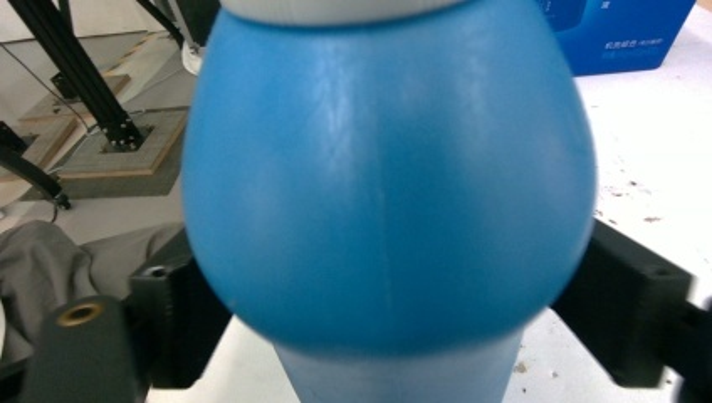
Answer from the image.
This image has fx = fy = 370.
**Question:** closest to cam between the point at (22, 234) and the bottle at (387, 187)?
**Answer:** bottle at (387, 187)

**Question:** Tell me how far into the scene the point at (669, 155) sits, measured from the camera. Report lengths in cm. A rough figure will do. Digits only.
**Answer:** 26

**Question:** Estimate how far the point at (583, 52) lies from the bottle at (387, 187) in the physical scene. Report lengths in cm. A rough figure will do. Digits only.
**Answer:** 37

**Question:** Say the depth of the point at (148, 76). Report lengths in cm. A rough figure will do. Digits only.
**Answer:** 207

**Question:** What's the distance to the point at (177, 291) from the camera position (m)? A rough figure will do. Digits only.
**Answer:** 0.06

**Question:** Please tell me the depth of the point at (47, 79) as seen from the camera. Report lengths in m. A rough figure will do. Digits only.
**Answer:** 2.02

